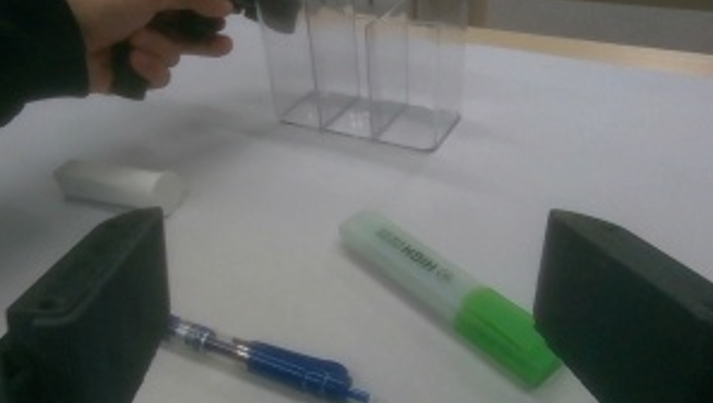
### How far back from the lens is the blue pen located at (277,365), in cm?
around 20.8 cm

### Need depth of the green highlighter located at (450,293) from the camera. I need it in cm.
around 22.9 cm

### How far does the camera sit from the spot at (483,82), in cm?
around 42.4 cm

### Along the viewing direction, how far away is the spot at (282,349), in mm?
around 216 mm

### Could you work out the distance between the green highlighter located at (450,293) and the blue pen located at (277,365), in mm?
around 79 mm

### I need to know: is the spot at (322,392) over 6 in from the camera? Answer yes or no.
yes

